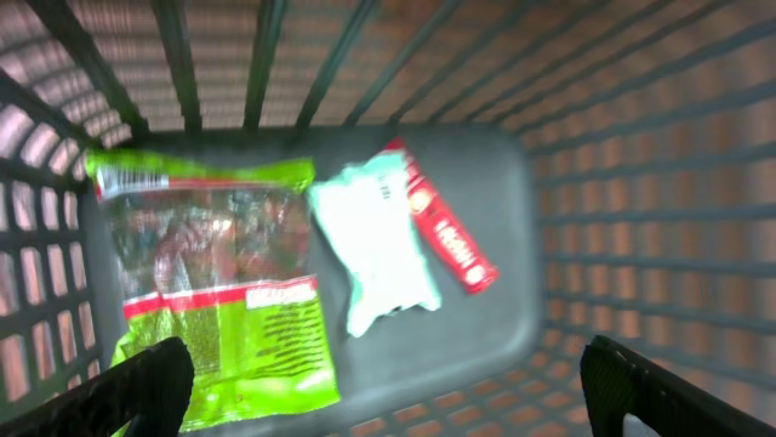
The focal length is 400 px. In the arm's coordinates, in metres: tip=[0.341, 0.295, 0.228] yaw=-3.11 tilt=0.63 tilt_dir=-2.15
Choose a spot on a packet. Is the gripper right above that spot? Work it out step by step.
Packet: pixel (211, 225)
Spot straight below the gripper: (282, 281)
Error right in the image: about -0.044 m
Error up in the image: about 0.034 m
Image right, in the arm's axes = (cos(yaw), sin(yaw)) = (cos(-3.11), sin(-3.11)) = (-1.000, -0.032)
Image up, in the arm's axes = (-sin(yaw), cos(yaw)) = (0.032, -1.000)
Move = error right * image right + error up * image up = -0.044 * (-1.000, -0.032) + 0.034 * (0.032, -1.000) = (0.045, -0.033) m
Target = tip + move = (0.341, 0.295) + (0.045, -0.033) = (0.386, 0.262) m
Distance to move = sqrt(0.045^2 + (-0.033)^2) = 0.056 m
Lined up (within 0.02 m)? 0.056 >= 0.02, so no
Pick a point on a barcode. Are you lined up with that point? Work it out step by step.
Barcode: pixel (119, 181)
Spot straight below the gripper: (282, 281)
Error right in the image: about -0.094 m
Error up in the image: about 0.059 m
Image right, in the arm's axes = (cos(yaw), sin(yaw)) = (cos(-3.11), sin(-3.11)) = (-1.000, -0.032)
Image up, in the arm's axes = (-sin(yaw), cos(yaw)) = (0.032, -1.000)
Move = error right * image right + error up * image up = -0.094 * (-1.000, -0.032) + 0.059 * (0.032, -1.000) = (0.096, -0.056) m
Target = tip + move = (0.341, 0.295) + (0.096, -0.056) = (0.437, 0.239) m
Distance to move = sqrt(0.096^2 + (-0.056)^2) = 0.111 m
Lined up (within 0.02 m)? 0.111 >= 0.02, so no
